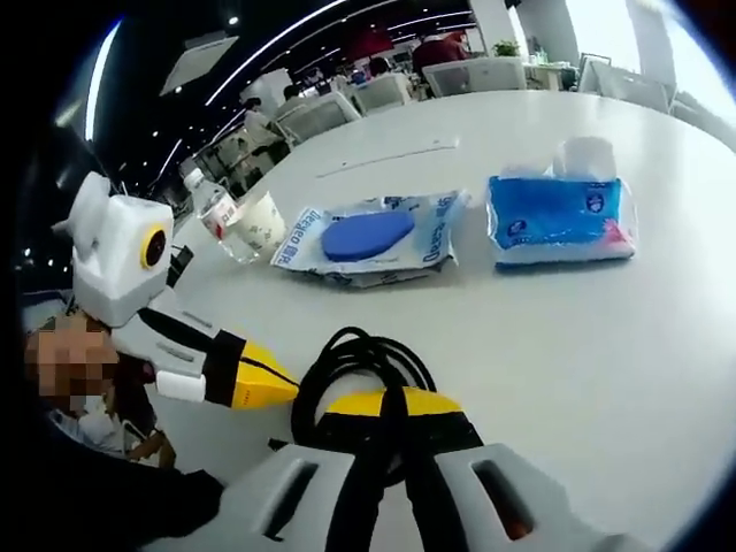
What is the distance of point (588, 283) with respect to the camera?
5.73 inches

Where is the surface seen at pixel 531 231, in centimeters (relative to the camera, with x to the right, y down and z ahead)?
(11.2, -3.9, 16.4)

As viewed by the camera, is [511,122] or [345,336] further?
[511,122]

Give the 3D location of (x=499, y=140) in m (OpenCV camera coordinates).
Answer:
(0.194, -0.246, 0.343)

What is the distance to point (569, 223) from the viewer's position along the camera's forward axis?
15.4 cm

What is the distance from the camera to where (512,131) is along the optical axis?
0.359 meters

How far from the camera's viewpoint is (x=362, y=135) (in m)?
0.651

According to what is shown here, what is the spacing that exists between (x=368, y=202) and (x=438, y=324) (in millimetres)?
195

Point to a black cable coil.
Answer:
(359,366)

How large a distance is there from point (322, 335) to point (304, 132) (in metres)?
1.274

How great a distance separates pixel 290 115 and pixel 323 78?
2981 millimetres

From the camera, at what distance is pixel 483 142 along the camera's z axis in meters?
0.356

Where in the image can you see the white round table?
(598, 345)

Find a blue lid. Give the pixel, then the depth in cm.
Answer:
[368,238], 25.2 cm

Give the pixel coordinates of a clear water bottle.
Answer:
[213,213]

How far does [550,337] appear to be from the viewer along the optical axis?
137 mm

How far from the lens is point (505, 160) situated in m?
0.294

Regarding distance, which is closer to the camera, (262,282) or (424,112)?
(262,282)

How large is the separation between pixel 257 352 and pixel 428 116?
713 mm

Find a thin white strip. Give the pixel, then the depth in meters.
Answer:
[385, 159], 0.430 meters

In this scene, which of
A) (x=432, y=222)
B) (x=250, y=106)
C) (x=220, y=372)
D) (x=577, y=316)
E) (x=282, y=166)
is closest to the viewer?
(x=220, y=372)

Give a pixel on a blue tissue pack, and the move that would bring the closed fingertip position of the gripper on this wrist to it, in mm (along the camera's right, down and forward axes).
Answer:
[560,215], offset (132, -110, 33)

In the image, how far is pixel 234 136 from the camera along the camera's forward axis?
3.340 m
